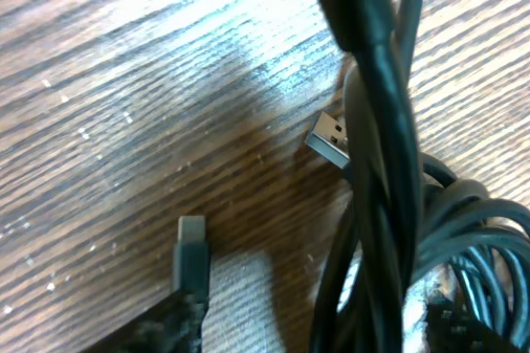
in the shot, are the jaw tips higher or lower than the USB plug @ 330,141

lower

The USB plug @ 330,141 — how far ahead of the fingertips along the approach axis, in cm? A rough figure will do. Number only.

3

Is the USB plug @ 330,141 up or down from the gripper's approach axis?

up

